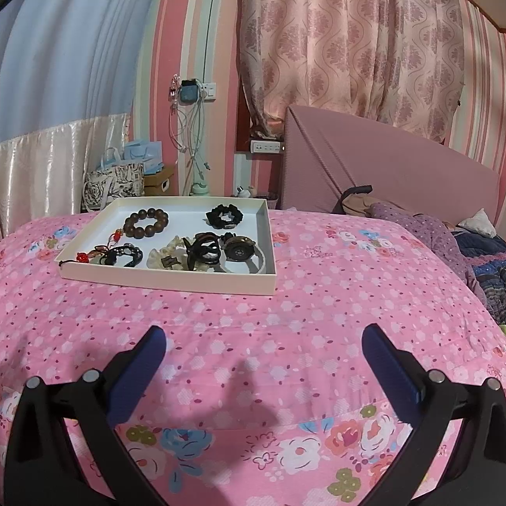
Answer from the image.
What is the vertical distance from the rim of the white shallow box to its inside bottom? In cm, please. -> Approximately 2.9 cm
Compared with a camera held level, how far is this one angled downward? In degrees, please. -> Approximately 33°
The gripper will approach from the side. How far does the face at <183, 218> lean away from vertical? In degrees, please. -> Approximately 86°
